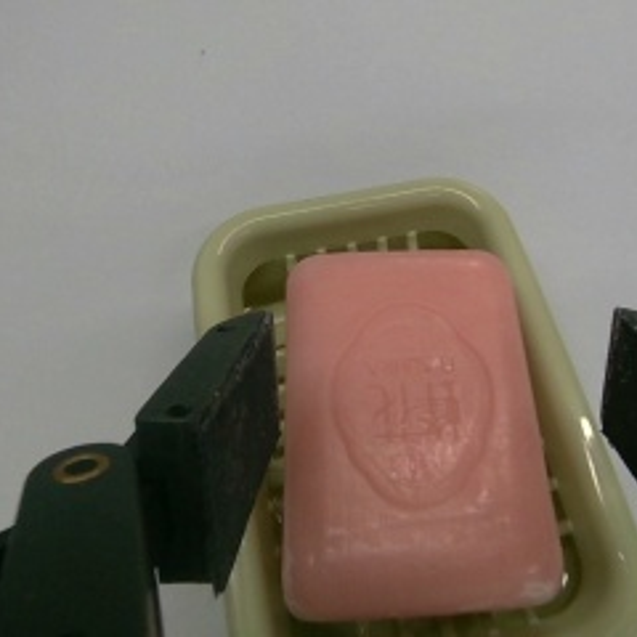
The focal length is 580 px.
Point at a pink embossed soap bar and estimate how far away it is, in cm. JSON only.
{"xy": [423, 532], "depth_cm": 10.0}
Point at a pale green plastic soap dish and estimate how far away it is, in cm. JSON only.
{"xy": [433, 213], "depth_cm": 16.0}
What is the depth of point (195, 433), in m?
0.066
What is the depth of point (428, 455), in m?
0.105
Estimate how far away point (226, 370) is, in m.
0.078
